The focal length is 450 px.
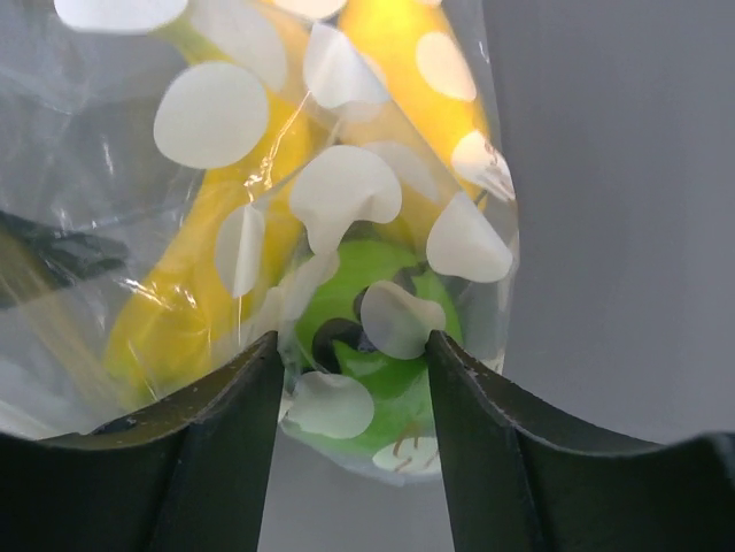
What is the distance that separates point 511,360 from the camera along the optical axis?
21.1 centimetres

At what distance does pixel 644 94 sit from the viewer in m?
0.20

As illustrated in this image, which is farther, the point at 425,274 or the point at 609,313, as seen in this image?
the point at 609,313

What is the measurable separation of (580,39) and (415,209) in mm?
130

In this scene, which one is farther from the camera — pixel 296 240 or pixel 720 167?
pixel 720 167

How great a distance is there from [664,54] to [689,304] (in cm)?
11.2

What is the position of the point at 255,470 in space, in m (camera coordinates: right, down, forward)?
(-0.028, 0.048, 0.113)

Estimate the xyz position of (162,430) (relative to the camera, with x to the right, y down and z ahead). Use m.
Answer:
(-0.033, 0.024, 0.071)

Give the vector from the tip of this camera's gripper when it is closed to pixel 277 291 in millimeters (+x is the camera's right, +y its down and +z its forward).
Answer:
(-27, -16, 4)

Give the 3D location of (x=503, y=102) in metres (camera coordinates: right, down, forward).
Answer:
(0.065, -0.084, 0.214)

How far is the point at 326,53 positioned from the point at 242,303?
0.311 feet

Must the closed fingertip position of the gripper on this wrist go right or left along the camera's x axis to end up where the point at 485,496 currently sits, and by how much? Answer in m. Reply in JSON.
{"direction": "right", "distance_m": 0.026}

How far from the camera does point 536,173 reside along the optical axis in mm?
210

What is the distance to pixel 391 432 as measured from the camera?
0.15m

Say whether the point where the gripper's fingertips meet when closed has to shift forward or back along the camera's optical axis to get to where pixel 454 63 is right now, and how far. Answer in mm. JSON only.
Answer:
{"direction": "forward", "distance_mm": 22}

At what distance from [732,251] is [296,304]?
0.19 meters

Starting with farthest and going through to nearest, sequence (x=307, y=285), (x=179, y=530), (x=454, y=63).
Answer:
(x=454, y=63) > (x=307, y=285) > (x=179, y=530)

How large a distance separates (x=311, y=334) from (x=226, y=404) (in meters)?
0.06

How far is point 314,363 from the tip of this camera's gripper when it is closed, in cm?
1.6

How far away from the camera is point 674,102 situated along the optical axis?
0.20 m

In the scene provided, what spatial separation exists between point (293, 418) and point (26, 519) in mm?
117

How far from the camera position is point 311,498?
0.23 meters

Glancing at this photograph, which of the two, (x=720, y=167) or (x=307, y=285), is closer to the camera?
(x=307, y=285)

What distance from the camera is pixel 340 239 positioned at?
0.495 ft

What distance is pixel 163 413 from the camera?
0.08m

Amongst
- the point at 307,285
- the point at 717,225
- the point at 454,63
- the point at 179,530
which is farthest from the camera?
the point at 717,225

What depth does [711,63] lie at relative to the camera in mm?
196
